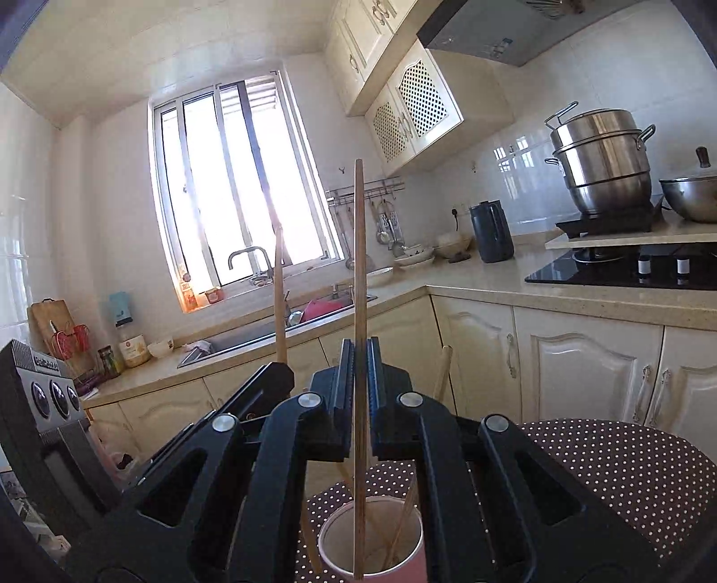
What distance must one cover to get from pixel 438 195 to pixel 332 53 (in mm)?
1117

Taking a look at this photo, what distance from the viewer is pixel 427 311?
0.977 m

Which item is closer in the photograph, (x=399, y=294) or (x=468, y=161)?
(x=399, y=294)

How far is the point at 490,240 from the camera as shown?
0.927m

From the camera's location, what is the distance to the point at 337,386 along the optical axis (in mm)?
82

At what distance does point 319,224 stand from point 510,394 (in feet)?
4.066

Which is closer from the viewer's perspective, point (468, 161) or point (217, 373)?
point (217, 373)

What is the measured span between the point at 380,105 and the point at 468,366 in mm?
1316

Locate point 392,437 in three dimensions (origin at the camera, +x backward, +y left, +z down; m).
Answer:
(-0.063, -0.009, 0.042)

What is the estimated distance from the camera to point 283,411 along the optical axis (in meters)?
0.068

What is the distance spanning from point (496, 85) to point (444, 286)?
0.899 meters

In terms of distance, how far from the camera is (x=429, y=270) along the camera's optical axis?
3.967 ft

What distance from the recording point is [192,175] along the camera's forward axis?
1300mm

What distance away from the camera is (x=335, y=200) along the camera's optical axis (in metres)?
1.435

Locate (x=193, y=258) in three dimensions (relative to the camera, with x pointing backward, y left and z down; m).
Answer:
(-1.322, 0.907, -0.106)

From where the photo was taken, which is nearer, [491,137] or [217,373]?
[217,373]

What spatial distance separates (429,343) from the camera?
0.985 metres
